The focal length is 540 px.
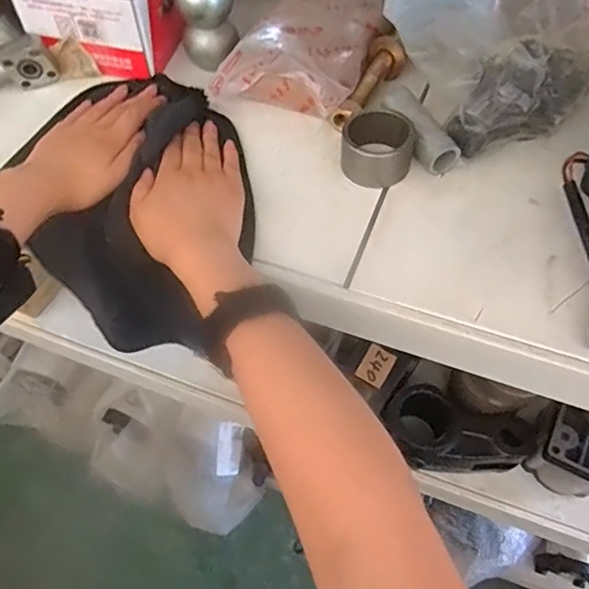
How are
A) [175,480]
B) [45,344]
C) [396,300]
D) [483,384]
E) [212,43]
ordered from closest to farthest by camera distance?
1. [396,300]
2. [212,43]
3. [483,384]
4. [45,344]
5. [175,480]

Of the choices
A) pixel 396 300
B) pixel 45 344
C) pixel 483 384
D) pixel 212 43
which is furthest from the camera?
pixel 45 344

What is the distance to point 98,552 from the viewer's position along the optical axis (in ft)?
4.615

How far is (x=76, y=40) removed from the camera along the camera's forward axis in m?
0.514

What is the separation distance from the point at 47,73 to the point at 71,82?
0.024 meters

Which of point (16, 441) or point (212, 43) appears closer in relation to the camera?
point (212, 43)

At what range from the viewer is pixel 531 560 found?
36.83 inches

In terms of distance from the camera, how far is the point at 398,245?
422 millimetres

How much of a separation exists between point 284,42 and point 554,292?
11.96 inches

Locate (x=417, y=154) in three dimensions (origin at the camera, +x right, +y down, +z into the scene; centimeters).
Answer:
(10.2, -11.6, 45.2)

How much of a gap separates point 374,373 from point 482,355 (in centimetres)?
31.2

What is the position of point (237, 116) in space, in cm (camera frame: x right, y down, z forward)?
(-5.3, -16.5, 50.1)

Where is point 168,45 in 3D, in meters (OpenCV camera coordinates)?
(-0.126, -0.250, 0.543)

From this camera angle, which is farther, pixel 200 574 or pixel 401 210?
pixel 200 574

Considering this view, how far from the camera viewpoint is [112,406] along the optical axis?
1005mm

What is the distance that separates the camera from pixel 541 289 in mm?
398

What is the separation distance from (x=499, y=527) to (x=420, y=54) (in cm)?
73.8

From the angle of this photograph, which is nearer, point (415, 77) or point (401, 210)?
point (401, 210)

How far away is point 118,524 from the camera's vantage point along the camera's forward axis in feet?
4.674

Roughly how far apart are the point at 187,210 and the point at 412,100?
21.8 centimetres

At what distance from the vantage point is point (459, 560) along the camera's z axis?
84.3 cm

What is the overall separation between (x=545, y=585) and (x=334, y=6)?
983 mm

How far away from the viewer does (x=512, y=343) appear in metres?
0.372
